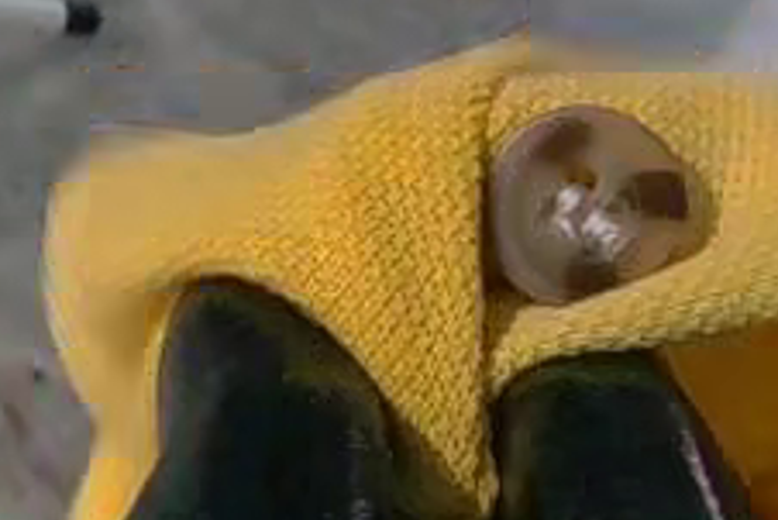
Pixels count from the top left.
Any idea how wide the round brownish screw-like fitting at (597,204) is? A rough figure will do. about 12 millimeters
